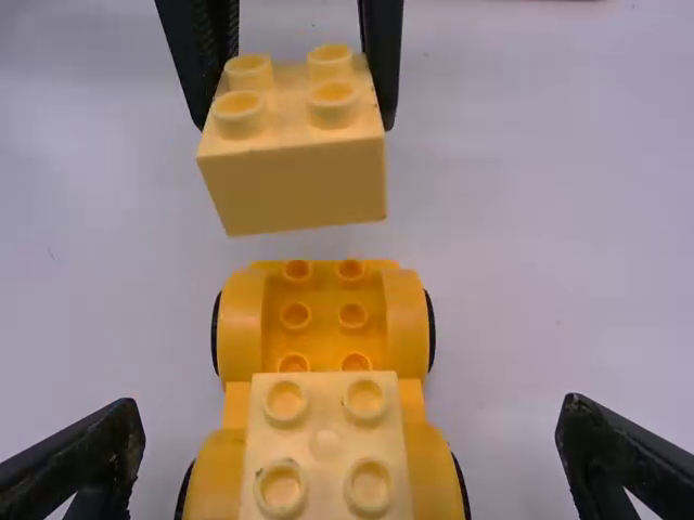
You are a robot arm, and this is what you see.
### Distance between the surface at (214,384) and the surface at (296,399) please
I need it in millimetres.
53 millimetres

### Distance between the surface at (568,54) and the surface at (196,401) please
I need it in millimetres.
310 millimetres

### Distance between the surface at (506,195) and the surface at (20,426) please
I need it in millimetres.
196 millimetres

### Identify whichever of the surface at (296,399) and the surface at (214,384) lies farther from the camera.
The surface at (214,384)

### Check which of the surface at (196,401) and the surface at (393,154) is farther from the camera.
The surface at (393,154)

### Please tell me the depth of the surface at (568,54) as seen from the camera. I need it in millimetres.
285 millimetres

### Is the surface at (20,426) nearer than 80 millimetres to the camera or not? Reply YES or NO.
NO

